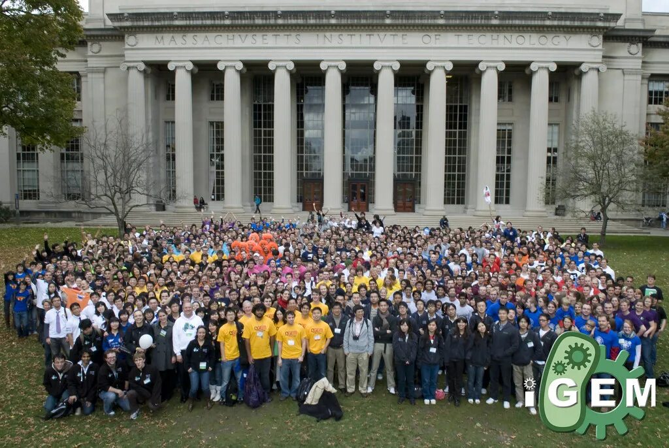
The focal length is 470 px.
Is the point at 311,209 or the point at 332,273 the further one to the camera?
the point at 311,209

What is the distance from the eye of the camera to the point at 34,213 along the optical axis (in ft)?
141

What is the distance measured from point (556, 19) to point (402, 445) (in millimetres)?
36615

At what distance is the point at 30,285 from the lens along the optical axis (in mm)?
13031

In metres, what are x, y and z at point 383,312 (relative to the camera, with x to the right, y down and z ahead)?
(1.06, 1.90, 10.04)

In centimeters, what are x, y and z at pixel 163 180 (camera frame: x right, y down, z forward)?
(-1496, -379, 4081)

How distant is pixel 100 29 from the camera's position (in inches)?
1537

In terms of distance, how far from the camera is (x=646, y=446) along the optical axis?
8133mm

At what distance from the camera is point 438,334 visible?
9602 millimetres

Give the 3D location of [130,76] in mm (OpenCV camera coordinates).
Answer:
(-16363, -11845, 37625)

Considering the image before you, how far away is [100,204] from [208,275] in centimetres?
3119

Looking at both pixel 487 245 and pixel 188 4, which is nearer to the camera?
pixel 487 245

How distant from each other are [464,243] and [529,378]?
10506mm

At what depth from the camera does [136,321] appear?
9.45 meters

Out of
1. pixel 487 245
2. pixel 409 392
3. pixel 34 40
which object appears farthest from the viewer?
pixel 34 40

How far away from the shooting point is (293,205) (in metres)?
41.5

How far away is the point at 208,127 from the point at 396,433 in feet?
123

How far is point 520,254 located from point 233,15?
2925 centimetres

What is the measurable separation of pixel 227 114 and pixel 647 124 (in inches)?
1436

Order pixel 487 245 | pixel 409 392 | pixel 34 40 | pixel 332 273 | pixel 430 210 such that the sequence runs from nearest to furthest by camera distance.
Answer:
pixel 409 392 → pixel 332 273 → pixel 487 245 → pixel 34 40 → pixel 430 210

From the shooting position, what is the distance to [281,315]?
390 inches

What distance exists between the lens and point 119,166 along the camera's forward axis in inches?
1277

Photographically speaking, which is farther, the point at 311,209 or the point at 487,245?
the point at 311,209
